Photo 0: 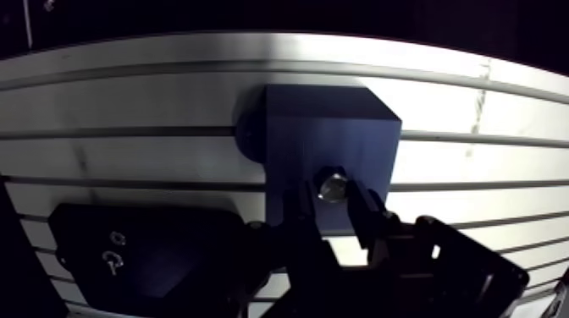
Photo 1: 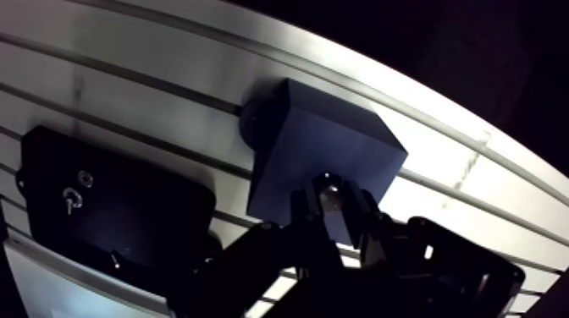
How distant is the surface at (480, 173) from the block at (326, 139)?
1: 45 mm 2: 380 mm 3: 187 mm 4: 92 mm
3
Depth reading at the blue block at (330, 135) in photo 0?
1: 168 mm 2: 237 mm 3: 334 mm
1
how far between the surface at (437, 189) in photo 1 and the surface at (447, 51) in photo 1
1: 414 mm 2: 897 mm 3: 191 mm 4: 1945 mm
2
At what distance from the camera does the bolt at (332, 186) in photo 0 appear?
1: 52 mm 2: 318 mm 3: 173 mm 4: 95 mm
3
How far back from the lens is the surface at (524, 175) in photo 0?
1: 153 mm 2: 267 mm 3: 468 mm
2
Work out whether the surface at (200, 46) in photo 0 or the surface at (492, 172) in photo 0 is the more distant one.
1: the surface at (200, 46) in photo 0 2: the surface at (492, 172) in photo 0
2
